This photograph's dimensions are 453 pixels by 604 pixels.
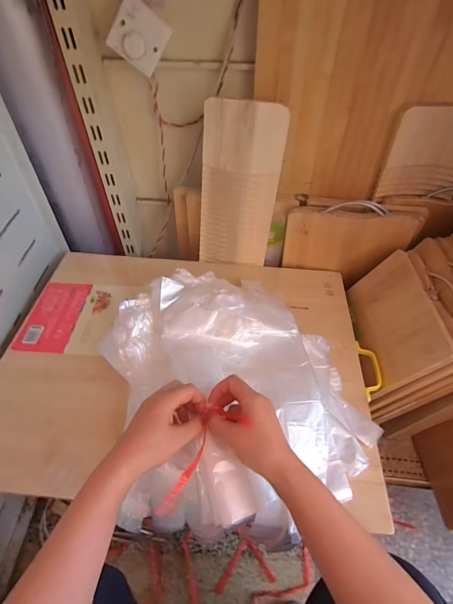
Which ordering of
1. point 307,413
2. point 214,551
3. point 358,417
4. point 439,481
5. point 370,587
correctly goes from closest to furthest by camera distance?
1. point 370,587
2. point 307,413
3. point 358,417
4. point 439,481
5. point 214,551

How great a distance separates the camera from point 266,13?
1.732 feet

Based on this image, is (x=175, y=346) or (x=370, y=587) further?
(x=175, y=346)

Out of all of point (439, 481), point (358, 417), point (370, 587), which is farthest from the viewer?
point (439, 481)

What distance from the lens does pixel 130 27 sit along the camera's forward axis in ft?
1.752

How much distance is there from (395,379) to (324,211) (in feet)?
1.164

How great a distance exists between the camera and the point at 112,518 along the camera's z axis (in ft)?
1.052

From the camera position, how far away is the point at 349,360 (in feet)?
2.014

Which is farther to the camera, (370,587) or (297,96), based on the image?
(297,96)

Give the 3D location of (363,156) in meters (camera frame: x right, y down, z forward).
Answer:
(0.286, -0.303, 0.678)

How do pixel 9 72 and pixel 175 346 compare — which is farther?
pixel 9 72

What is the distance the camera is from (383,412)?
639mm

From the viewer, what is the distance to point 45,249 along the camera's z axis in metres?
0.787

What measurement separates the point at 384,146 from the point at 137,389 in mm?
662

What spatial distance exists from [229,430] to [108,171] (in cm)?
60.6

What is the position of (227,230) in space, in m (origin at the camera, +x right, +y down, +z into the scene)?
(0.003, -0.162, 0.734)

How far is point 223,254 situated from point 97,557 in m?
0.591

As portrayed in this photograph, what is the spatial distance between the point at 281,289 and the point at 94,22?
0.602 m

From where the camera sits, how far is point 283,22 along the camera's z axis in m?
0.535

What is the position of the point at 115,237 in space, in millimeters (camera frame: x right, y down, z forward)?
(-290, -169, 851)

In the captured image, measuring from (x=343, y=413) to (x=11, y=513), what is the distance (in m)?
0.736

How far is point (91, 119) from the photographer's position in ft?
2.078

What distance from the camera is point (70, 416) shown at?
21.02 inches
